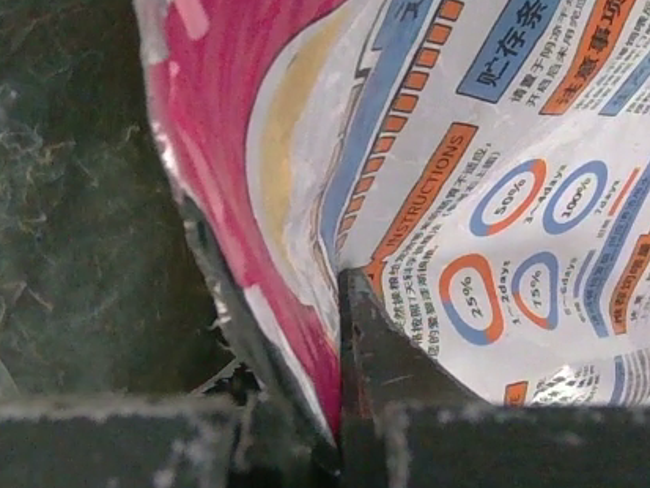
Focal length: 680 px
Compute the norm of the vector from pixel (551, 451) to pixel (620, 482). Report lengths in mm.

3 mm

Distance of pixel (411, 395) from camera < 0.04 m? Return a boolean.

false

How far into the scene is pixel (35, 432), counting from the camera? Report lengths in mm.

35 mm

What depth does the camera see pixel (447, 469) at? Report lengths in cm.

3.3 cm

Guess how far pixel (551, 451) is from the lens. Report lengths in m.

0.033 m

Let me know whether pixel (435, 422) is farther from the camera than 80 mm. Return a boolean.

false

